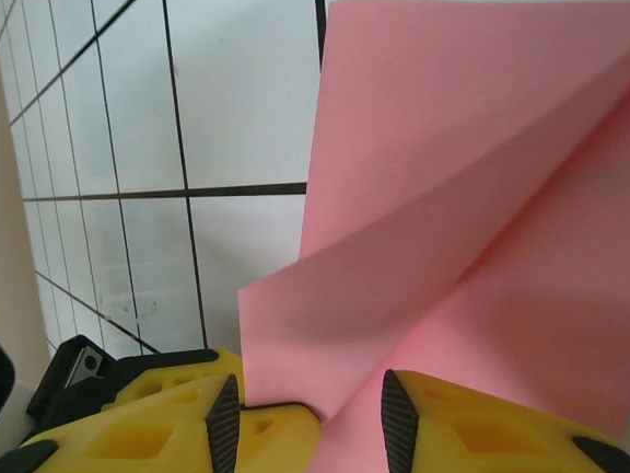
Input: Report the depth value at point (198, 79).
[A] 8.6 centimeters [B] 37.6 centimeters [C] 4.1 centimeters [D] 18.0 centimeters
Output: D
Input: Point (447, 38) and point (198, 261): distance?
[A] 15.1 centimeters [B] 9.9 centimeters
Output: A
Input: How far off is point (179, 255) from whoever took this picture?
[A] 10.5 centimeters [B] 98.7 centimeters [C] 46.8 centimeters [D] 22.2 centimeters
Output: D
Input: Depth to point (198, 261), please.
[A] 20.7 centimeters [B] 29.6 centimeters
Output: A
